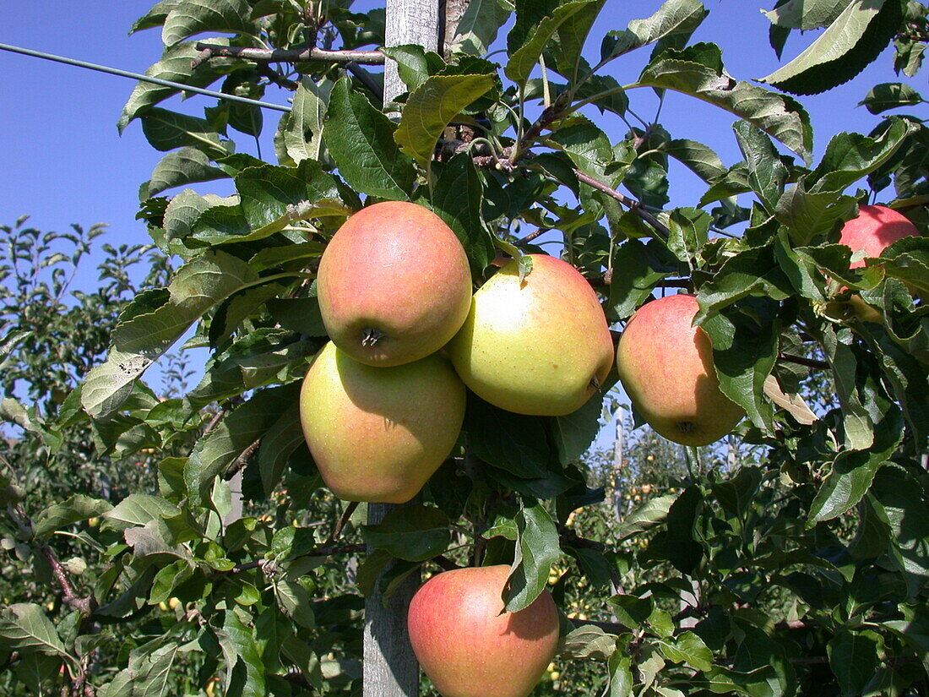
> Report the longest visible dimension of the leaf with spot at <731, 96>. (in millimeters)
84 mm
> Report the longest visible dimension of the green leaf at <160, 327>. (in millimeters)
102 mm
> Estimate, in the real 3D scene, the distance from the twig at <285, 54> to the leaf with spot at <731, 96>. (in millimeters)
292 mm
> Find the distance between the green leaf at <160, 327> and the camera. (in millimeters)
524 mm
